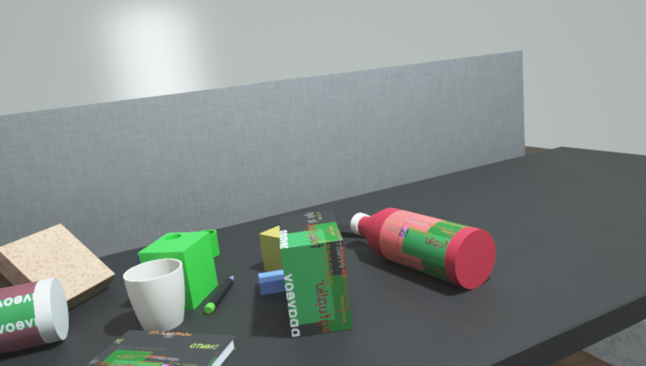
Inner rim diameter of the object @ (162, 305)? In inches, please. 2.2
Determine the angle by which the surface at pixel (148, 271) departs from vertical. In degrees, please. 3
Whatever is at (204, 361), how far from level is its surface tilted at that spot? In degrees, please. 0
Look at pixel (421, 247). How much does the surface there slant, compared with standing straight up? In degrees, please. 19
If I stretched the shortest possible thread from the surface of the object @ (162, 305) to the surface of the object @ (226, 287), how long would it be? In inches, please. 0.8
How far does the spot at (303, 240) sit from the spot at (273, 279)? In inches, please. 5.3
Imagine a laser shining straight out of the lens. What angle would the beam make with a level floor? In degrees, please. 13
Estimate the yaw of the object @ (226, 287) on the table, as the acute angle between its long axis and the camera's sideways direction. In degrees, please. 82
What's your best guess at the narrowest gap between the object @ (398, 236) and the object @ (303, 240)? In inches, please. 2.7
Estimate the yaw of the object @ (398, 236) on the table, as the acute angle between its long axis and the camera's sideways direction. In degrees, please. 56
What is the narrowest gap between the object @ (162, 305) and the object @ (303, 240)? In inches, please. 4.3
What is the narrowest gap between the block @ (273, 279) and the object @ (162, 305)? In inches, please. 3.4
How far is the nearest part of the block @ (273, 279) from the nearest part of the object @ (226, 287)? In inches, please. 1.4
